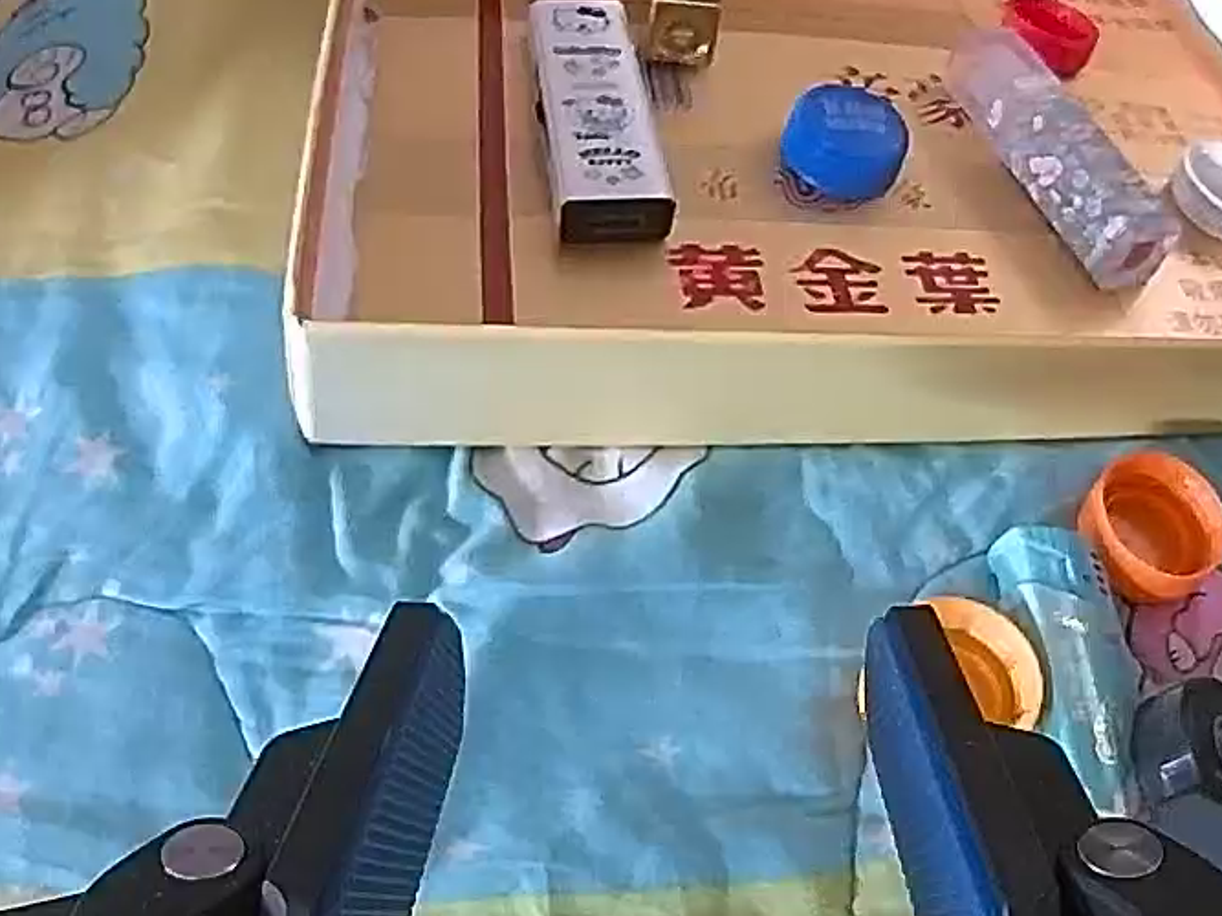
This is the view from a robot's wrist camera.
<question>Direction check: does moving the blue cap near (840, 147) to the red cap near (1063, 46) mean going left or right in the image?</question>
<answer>right</answer>
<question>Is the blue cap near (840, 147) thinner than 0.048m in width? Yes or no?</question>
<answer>yes</answer>
